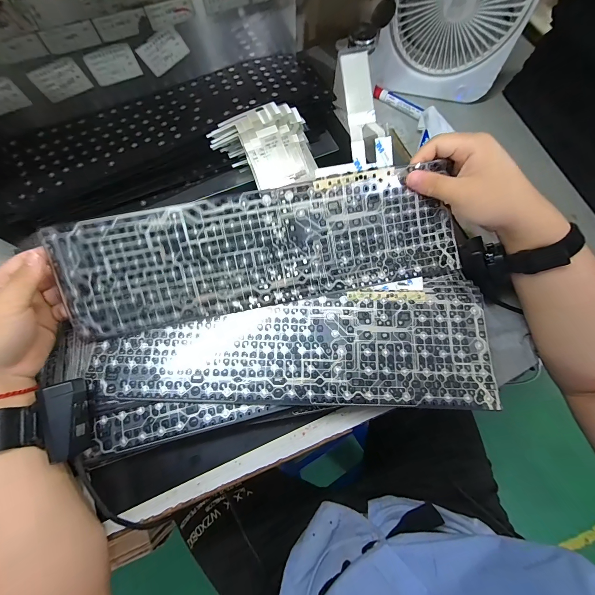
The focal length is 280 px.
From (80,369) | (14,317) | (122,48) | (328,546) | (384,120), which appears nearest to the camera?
(14,317)

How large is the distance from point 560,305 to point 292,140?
36.5 cm

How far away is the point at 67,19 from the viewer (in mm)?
219

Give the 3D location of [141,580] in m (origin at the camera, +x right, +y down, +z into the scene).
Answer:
(-0.434, 0.787, 0.792)

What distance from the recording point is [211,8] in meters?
0.372

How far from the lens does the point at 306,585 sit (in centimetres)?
41.6

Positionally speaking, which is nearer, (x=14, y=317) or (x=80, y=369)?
(x=14, y=317)

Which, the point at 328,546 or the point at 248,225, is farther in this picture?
the point at 328,546

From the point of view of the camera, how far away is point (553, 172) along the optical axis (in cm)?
44.2

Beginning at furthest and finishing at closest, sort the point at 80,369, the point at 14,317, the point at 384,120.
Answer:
the point at 384,120
the point at 80,369
the point at 14,317

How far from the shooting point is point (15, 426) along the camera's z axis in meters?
0.253

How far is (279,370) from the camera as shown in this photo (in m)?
0.299

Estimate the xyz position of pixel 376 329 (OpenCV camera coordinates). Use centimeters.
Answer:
(8.5, 3.5, 31.0)

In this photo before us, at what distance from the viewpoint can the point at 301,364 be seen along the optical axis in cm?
30.1

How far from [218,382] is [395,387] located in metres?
0.184

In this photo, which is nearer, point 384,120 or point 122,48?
point 122,48

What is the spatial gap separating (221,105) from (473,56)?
0.381 meters

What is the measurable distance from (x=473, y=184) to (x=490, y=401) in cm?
21.4

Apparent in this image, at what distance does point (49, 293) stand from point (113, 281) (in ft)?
0.277

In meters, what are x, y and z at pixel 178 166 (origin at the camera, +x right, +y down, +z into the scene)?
(-0.170, -0.187, 0.408)

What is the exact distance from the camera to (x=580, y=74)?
0.384 meters

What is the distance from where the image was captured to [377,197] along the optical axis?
0.307 metres

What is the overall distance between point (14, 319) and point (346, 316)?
12.52 inches
